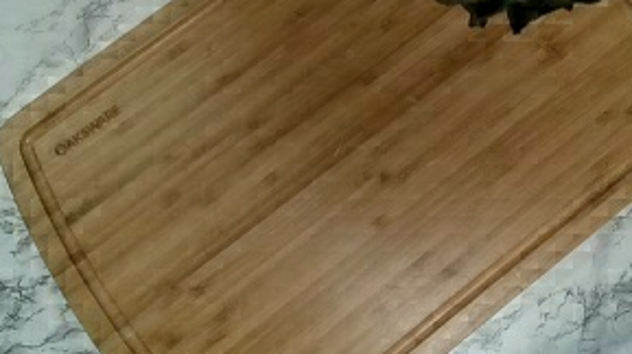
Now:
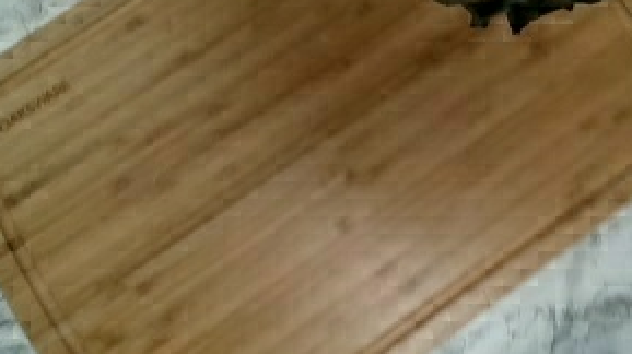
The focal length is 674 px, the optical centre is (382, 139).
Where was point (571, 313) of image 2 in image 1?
[600, 294]
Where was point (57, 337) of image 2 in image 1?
[121, 341]
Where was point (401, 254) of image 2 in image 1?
[436, 246]
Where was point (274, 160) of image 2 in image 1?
[312, 166]
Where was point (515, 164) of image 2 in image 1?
[537, 157]
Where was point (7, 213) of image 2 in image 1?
[68, 229]
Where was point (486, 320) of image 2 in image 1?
[520, 302]
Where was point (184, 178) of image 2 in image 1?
[231, 187]
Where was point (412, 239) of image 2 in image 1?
[445, 231]
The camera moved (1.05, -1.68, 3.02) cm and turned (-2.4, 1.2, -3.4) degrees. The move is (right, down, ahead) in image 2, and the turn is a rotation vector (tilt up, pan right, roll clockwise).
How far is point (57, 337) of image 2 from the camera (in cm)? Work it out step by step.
In image 1: (121, 341)
Lens distortion: small
Without the rotation = (121, 341) rotated by (2.4, -1.2, 3.4) degrees = (97, 296)
Disparity in y = 296 - 337 = -41 px
Pixels from centre = 296 - 139 = 157 px
Depth = (focal length * move down - pixels from centre * move ahead) / disparity = (674 * (-1.68) - 157 * 3.02) / (-41) = (-1132.32 - 474.14) / (-41) = -1606.46 / (-41) = 39.2 cm
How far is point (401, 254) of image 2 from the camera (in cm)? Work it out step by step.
In image 1: (436, 246)
Lens distortion: small
Without the rotation = (436, 246) rotated by (2.4, -1.2, 3.4) degrees = (416, 220)
Disparity in y = 220 - 254 = -34 px
Pixels from centre = 220 - 139 = 81 px
Depth = (focal length * move down - pixels from centre * move ahead) / disparity = (674 * (-1.68) - 81 * 3.02) / (-34) = (-1132.32 - 244.62) / (-34) = -1376.94 / (-34) = 40.5 cm
